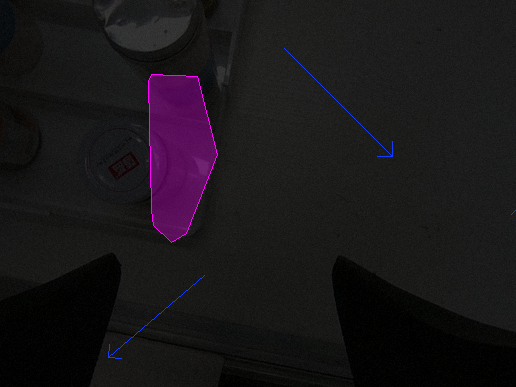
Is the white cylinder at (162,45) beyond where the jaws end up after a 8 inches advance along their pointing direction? No
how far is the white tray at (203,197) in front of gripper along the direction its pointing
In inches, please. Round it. 5 inches
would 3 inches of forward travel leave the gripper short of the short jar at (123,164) Yes
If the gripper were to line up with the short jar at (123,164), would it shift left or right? Left
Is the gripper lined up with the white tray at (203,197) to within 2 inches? No
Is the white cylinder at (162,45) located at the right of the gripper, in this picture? No
